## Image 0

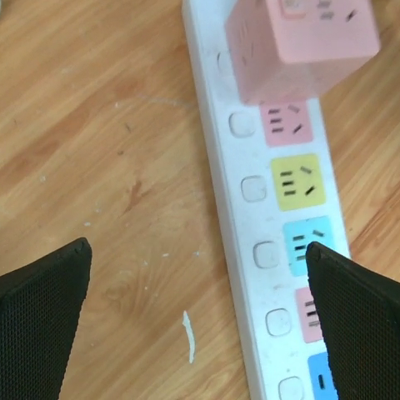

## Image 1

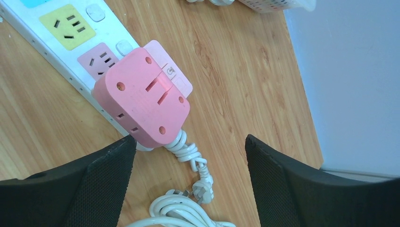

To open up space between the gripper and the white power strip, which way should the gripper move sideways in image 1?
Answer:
right
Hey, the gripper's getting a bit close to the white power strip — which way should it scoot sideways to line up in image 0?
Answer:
right
